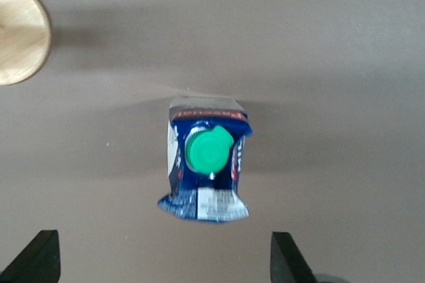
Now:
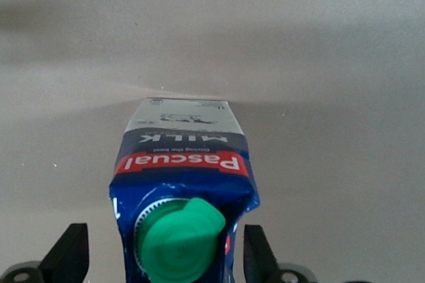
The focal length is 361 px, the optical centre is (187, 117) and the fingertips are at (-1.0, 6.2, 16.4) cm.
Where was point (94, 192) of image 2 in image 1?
[134, 166]
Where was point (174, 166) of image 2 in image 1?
[205, 115]
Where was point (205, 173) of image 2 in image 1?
[223, 117]
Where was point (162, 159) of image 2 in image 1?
[198, 112]
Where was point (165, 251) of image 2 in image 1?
[202, 153]
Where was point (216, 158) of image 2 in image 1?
[228, 113]
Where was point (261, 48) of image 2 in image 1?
[260, 63]
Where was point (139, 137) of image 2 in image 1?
[181, 108]
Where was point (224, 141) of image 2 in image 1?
[232, 109]
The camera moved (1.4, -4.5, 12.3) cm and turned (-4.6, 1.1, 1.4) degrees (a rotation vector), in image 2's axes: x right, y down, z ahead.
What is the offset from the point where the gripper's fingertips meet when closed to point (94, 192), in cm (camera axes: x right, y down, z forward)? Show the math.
Match in image 1: (134, 166)
Lens distortion: small
With the camera's turn undone = (134, 166) rotated by (4.6, -1.1, -1.4) degrees = (128, 138)
Disparity in y = 138 - 192 = -54 px
Pixels from centre = 138 - 117 = 21 px
Depth = (focal length * move down - pixels from centre * move ahead) / disparity = (361 * (-4.5) - 21 * 12.3) / (-54) = (-1624.5 - 258.3) / (-54) = -1882.8 / (-54) = 34.9 cm
Right of the camera = (x - centre x) * depth / focal length = (94 - 187) * 34.9 / 361 = -9.0 cm
Down from the camera = (y - centre y) * depth / focal length = (192 - 117) * 34.9 / 361 = 7.3 cm
From the fingertips = (right, down, depth) - fingertips = (-9.0, 7.3, 34.9) - (-1.0, 6.2, 16.4) = (-8.0, 1.1, 18.5) cm
Between the fingers? no
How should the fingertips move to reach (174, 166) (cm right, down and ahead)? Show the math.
Match in image 1: (205, 115)
Lens distortion: small
With the camera's turn undone = (205, 115) rotated by (4.6, -1.1, -1.4) degrees = (198, 86)
Disparity in y = 86 - 166 = -80 px
Pixels from centre = 86 - 117 = -31 px
Depth = (focal length * move down - pixels from centre * move ahead) / disparity = (361 * (-4.5) - (-31) * 12.3) / (-80) = (-1624.5 - (-381.3)) / (-80) = -1243.2 / (-80) = 15.5 cm
Right of the camera = (x - centre x) * depth / focal length = (174 - 187) * 15.5 / 361 = -0.6 cm
Down from the camera = (y - centre y) * depth / focal length = (166 - 117) * 15.5 / 361 = 2.1 cm
From the fingertips = (right, down, depth) - fingertips = (-0.6, 2.1, 15.5) - (-1.0, 6.2, 16.4) = (0.4, -4.1, -0.9) cm
Between the fingers? no
